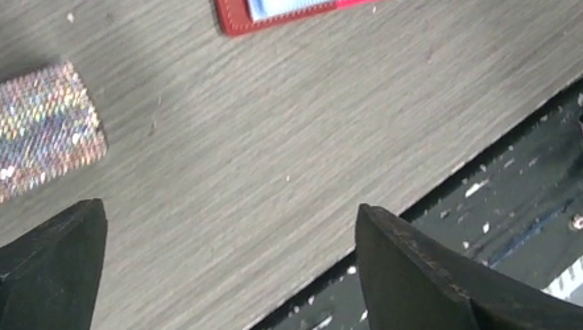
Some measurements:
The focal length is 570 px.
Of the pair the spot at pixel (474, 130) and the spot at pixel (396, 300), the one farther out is the spot at pixel (474, 130).
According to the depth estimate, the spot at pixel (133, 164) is 0.242 m from the camera.
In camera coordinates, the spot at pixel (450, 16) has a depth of 0.305 m.
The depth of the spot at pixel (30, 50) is 0.212 m.
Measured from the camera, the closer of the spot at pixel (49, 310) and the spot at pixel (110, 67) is the spot at pixel (49, 310).
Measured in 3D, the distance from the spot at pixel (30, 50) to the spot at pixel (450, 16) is 0.209 m.
